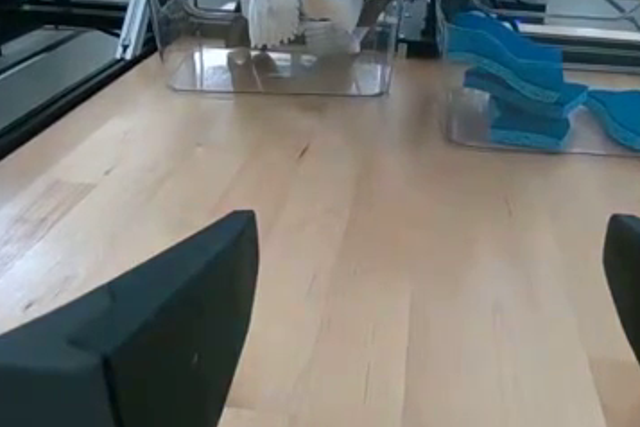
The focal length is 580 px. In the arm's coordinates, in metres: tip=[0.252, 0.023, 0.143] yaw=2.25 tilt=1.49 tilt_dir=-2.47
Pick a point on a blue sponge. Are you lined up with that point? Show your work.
Blue sponge: at (637, 122)
Spot straight below the gripper: below the image
Gap right in the image ≈ 0.209 m
Gap up in the image ≈ 0.340 m
Image right, in the arm's axes = (cos(yaw), sin(yaw)) = (cos(2.25), sin(2.25)) = (-0.628, 0.778)
Image up, in the arm's axes = (-sin(yaw), cos(yaw)) = (-0.778, -0.628)
Move = gap right × image right + gap up × image up = 0.209 × (-0.628, 0.778) + 0.340 × (-0.778, -0.628) = (-0.396, -0.051) m
Goal = tip + move = (0.252, 0.023) + (-0.396, -0.051) = (-0.144, -0.028) m
Distance to move = √((-0.396)² + (-0.051)²) = 0.399 m
Lined up (within 0.02 m)? 0.399 ≥ 0.02, so no
